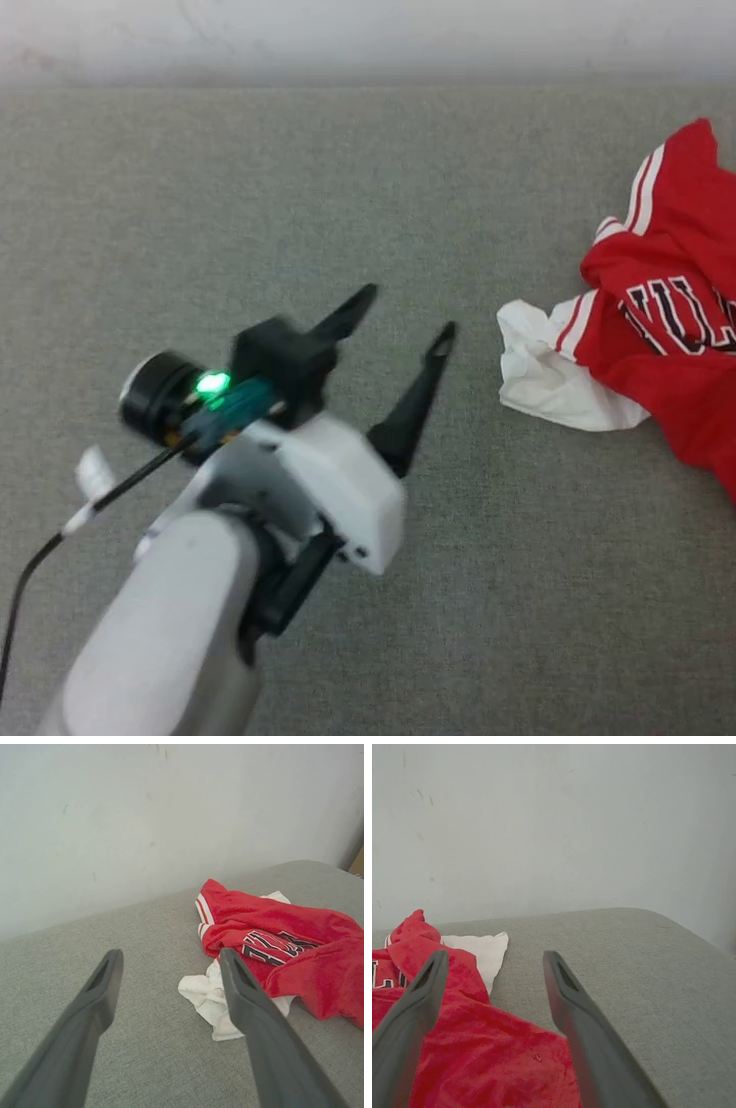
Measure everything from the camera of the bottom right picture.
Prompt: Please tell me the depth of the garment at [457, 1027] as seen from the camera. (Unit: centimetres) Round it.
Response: 18 cm from the camera.

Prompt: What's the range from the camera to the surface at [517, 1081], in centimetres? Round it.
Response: About 17 cm.

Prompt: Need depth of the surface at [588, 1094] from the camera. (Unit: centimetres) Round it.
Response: Around 7 cm.

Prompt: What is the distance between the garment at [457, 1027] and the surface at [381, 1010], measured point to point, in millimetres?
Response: About 67 mm.

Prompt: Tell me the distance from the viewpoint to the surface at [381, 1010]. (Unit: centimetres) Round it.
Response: Looks like 18 cm.

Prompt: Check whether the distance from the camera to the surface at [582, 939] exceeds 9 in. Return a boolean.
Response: True

